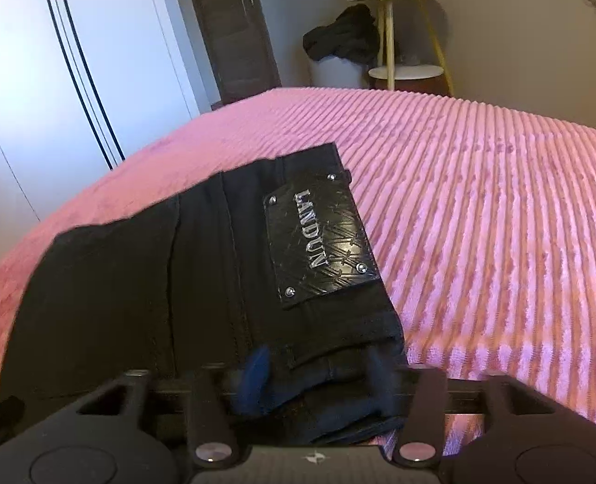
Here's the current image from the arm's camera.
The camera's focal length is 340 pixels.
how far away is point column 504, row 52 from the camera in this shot Estimated at 137.0 cm.
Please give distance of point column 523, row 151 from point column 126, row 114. roughly 143.2 cm
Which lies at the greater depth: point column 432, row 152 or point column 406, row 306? The more distant is point column 432, row 152.
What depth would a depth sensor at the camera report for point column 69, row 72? Looks like 103.8 cm.
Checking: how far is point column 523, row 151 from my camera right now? I'd say 34.6 cm.
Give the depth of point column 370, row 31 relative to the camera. I'd estimate 168.2 cm.
